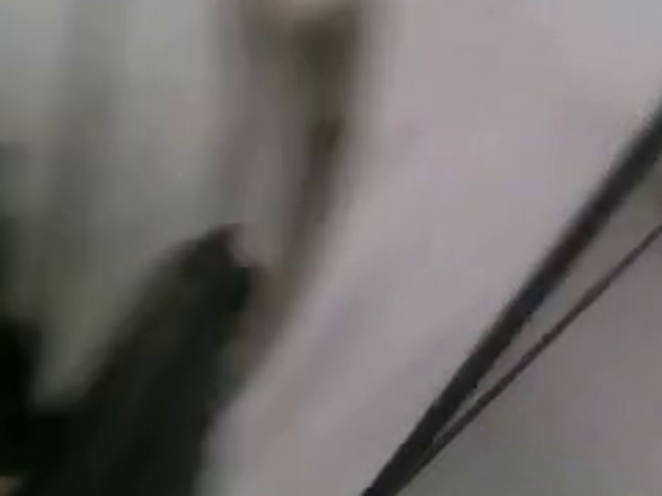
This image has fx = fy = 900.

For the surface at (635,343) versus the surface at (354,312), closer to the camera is the surface at (354,312).
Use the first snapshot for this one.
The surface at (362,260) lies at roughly 0.310 m from the camera.
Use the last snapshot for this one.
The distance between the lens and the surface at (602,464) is 1.028 m.
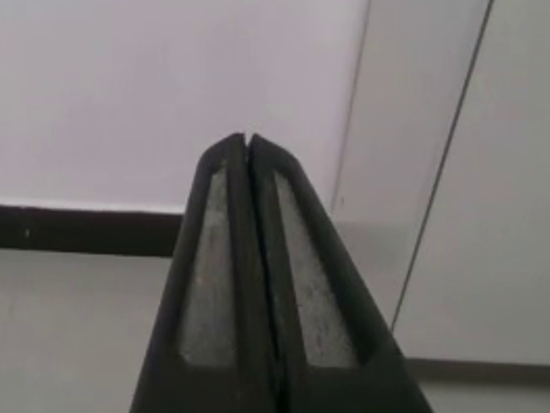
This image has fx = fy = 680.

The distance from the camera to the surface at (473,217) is 0.617 m.
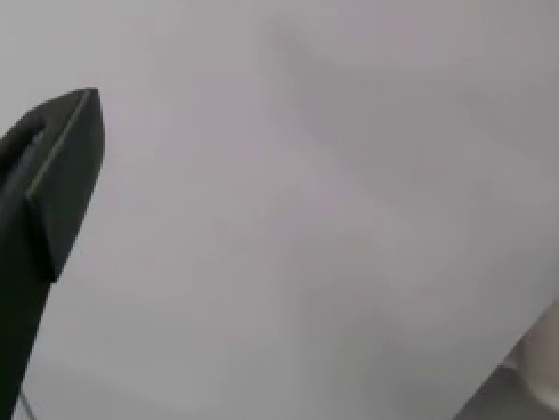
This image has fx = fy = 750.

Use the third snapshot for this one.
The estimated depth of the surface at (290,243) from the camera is 0.257 m.
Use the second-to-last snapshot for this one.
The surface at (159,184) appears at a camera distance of 0.911 m.
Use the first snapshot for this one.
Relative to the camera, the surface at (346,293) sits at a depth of 0.320 m.
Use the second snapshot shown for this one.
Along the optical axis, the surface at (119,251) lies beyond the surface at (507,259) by 0.299 m.
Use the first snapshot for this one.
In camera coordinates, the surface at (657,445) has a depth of 1.084 m.
